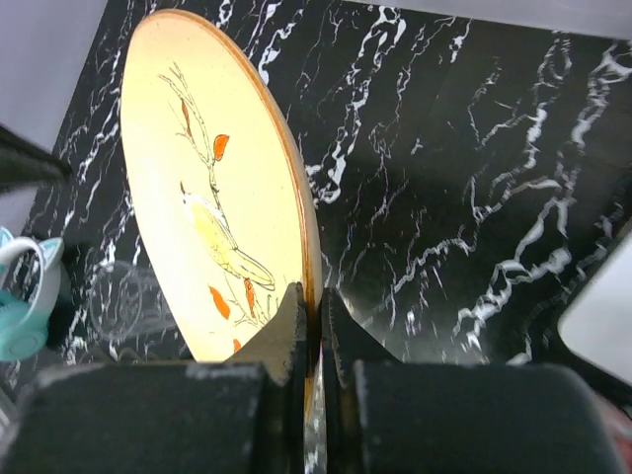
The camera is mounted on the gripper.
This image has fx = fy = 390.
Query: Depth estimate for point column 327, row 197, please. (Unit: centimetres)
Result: 41.3
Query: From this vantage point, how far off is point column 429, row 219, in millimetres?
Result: 363
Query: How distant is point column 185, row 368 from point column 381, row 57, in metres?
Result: 0.429
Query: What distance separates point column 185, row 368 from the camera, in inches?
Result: 1.3
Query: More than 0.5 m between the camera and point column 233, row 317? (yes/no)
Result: no
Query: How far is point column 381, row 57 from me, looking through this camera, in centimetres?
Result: 40.4
